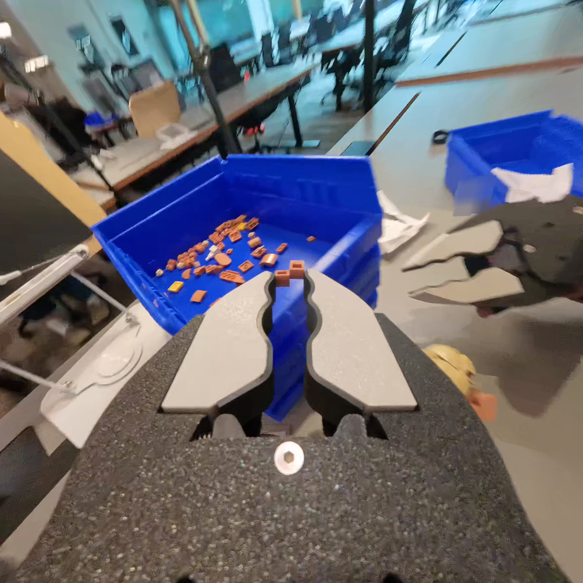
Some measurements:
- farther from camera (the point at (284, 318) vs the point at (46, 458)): point at (46, 458)
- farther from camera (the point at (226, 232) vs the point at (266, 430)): point at (226, 232)
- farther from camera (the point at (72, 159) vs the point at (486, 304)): point at (72, 159)
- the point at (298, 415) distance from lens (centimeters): 31
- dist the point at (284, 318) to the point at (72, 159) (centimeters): 228
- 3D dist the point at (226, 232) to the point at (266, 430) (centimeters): 30
